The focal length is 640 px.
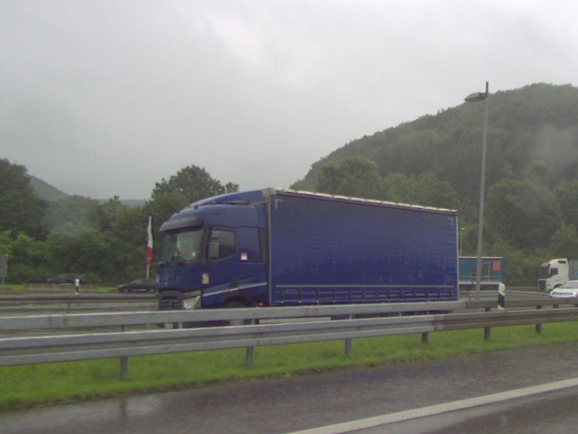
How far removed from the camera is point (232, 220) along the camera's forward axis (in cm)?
1708

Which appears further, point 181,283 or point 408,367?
point 181,283

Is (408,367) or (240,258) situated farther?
(240,258)

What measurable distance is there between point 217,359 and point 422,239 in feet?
38.4

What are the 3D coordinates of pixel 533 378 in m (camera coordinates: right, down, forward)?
(3.43, 2.17, 8.59)

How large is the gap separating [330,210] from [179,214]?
14.4 feet

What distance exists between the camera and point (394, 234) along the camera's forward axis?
20.5m

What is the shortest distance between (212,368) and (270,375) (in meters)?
0.87

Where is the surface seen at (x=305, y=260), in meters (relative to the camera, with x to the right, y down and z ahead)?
(0.46, 1.19, 18.28)

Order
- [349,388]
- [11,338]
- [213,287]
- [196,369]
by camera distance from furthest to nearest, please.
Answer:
1. [349,388]
2. [213,287]
3. [196,369]
4. [11,338]

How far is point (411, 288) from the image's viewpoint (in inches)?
817

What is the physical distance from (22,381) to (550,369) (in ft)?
24.8

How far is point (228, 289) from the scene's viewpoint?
1671 cm

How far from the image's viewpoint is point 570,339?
540 inches

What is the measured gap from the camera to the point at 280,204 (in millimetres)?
17876

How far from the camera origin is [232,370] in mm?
8910

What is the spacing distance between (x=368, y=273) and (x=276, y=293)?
3549 mm

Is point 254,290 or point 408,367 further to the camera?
point 254,290

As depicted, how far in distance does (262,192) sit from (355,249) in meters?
3.58

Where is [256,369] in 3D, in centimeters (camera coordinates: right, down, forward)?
(-48, 212, 917)

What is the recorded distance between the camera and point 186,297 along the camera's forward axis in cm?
1649

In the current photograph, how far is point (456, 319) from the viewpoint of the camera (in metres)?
12.2

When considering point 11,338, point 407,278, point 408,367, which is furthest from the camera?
point 407,278
